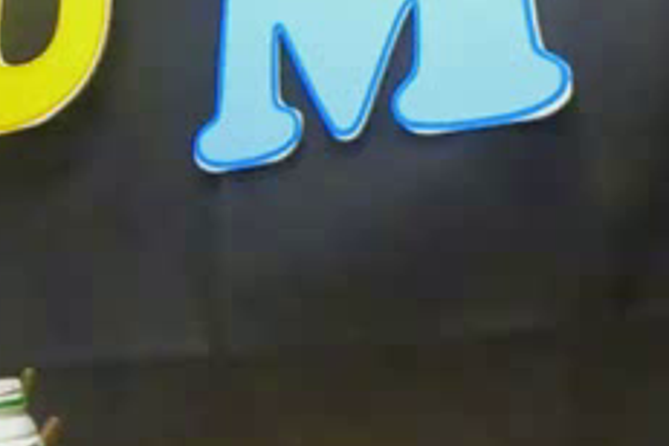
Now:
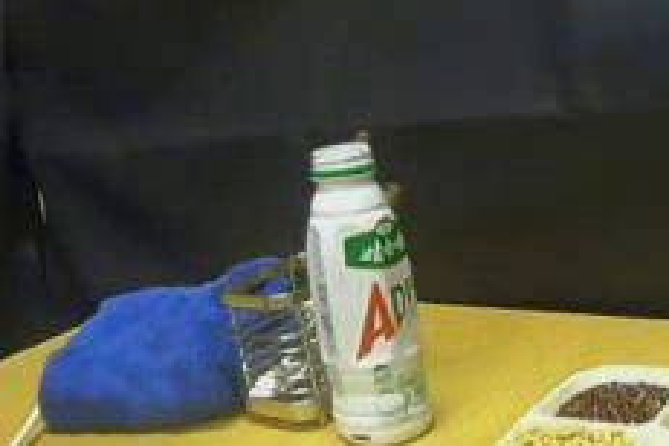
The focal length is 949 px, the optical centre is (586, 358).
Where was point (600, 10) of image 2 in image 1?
[241, 257]
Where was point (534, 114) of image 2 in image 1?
[182, 347]
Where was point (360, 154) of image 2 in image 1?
[14, 389]
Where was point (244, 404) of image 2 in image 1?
out of view
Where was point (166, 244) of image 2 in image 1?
out of view
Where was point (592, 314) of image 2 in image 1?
out of view
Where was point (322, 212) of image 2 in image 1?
out of view
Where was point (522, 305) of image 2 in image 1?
out of view
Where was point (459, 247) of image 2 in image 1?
out of view
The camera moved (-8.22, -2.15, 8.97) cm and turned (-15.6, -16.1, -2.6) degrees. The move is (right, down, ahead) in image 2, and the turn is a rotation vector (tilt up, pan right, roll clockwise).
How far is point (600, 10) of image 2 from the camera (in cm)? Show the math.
Match in image 1: (241, 257)
Lens distortion: too large to triangulate
Depth ≈ 68.4 cm
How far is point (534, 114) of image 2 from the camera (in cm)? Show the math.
Match in image 1: (182, 347)
Lens distortion: too large to triangulate
Depth ≈ 74.5 cm
